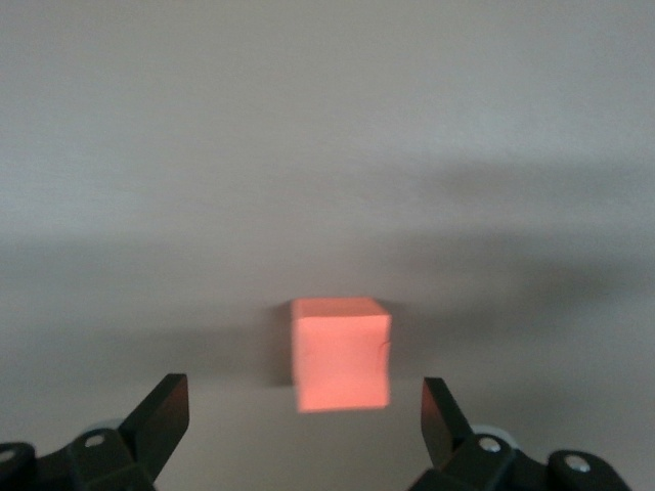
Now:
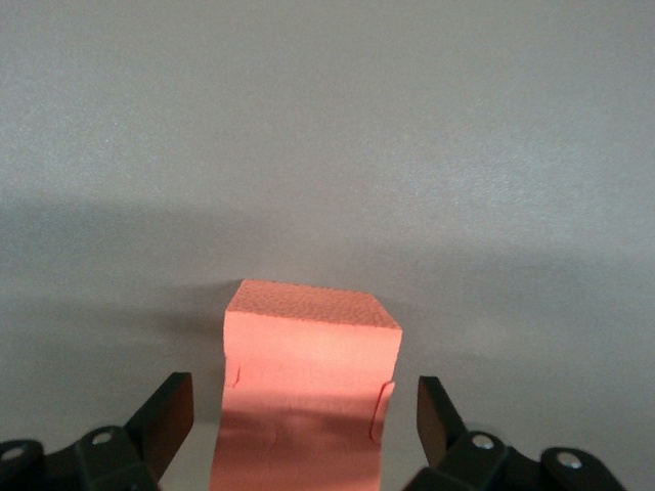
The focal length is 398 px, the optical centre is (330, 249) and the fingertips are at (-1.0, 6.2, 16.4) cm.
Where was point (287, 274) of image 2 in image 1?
[318, 290]
